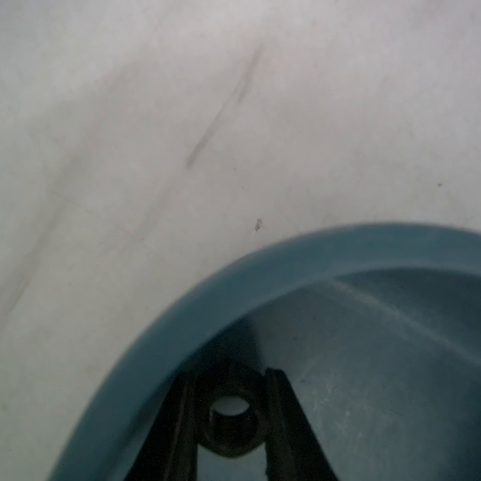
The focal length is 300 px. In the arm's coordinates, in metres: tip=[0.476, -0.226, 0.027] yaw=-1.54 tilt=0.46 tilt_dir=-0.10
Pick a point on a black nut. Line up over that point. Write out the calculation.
Black nut: pixel (231, 434)
Spot straight below the gripper: (224, 383)
Error right in the picture ~ 0.003 m
Error up in the picture ~ -0.013 m
Picture right, in the arm's axes = (cos(yaw), sin(yaw)) = (cos(-1.54), sin(-1.54)) = (0.031, -1.000)
Picture up, in the arm's axes = (-sin(yaw), cos(yaw)) = (1.000, 0.031)
Move = error right * picture right + error up * picture up = 0.003 * (0.031, -1.000) + (-0.013) * (1.000, 0.031) = (-0.013, -0.003) m
Target = tip + move = (0.476, -0.226) + (-0.013, -0.003) = (0.463, -0.229) m
Distance to move = sqrt((-0.013)**2 + (-0.003)**2) = 0.013 m
Already lined up (within 0.02 m)? 0.013 < 0.02, so yes
